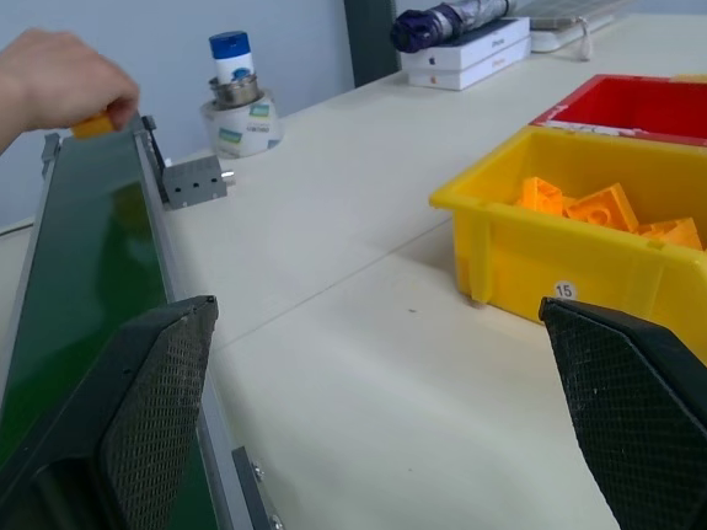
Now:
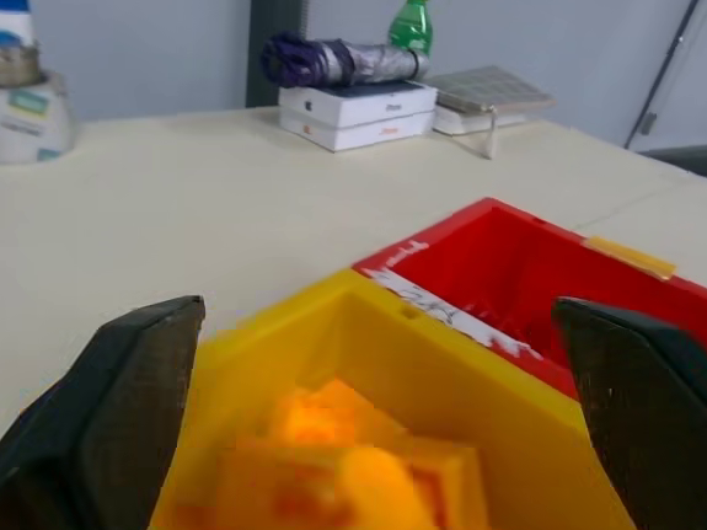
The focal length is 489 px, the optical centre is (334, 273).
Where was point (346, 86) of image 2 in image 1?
[456, 37]
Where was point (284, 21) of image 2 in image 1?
[376, 3]
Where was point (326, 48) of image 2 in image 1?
[436, 12]
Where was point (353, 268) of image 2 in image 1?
[530, 124]
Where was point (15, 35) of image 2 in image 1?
[245, 68]
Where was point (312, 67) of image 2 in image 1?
[431, 30]
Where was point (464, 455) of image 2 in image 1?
[615, 186]
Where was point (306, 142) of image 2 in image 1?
[434, 90]
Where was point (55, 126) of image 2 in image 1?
[274, 122]
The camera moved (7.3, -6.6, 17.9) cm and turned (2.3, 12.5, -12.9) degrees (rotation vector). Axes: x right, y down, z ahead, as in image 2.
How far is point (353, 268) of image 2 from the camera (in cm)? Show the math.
In image 1: (530, 124)
Lens distortion: small
Without the rotation = (530, 124) rotated by (-2.3, -12.5, 12.9) degrees = (437, 186)
Disparity in x = 437 − 353 = 84 px
Pixels from centre = 437 − 334 = 103 px
Depth = (focal length × move right − pixels from centre × move ahead) ÷ disparity = (489 × 7.3 − 103 × 17.9) ÷ 84 = (3569.7 − 1843.7) ÷ 84 = 1726 ÷ 84 = 20.5 cm
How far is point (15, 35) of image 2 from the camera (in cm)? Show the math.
In image 1: (245, 68)
Lens distortion: small
Without the rotation = (245, 68) rotated by (-2.3, -12.5, 12.9) degrees = (181, 53)
Disparity in x = 181 − 15 = 166 px
Pixels from centre = 181 − 334 = -153 px
Depth = (focal length × move right − pixels from centre × move ahead) ÷ disparity = (489 × 7.3 − (-153) × 17.9) ÷ 166 = (3569.7 − (-2738.7)) ÷ 166 = 6308.4 ÷ 166 = 38.0 cm
